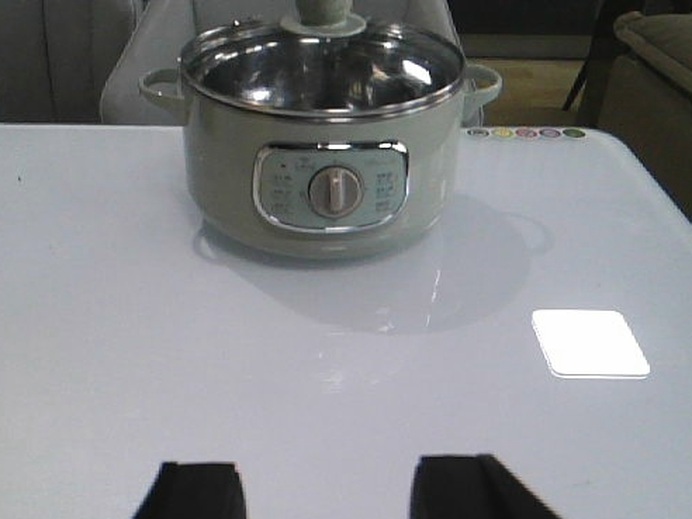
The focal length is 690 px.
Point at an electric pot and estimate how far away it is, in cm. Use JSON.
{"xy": [324, 125], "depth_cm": 50.0}
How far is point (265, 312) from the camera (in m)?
0.546
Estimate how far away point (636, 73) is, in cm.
148.4
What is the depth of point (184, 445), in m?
0.439
